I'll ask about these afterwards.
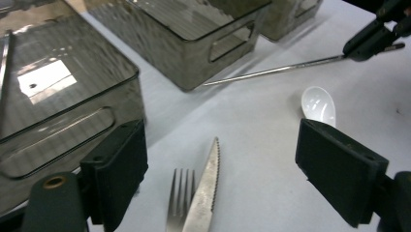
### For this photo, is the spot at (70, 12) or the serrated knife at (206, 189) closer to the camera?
serrated knife at (206, 189)

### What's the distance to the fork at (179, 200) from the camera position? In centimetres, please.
18.6

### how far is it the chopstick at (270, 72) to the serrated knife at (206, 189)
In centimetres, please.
18.0

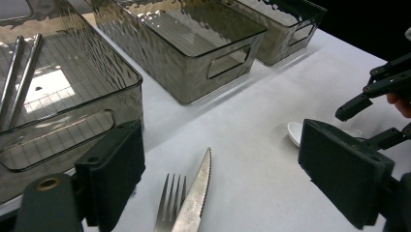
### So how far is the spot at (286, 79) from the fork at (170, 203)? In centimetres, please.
27.8

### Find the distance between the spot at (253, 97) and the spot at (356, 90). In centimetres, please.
20.7

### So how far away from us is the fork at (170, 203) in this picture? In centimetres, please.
19.6

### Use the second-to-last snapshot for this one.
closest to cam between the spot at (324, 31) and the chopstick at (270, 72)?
chopstick at (270, 72)

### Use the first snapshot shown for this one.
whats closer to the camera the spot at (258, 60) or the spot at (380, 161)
spot at (380, 161)

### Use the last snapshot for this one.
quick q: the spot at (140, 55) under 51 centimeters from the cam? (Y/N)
Y.

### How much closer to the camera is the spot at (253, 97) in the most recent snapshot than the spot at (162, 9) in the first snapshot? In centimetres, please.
5.7

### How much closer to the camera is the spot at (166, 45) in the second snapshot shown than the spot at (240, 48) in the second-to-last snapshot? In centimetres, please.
4.7

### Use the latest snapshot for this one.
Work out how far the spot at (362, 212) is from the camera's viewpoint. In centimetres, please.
6.7

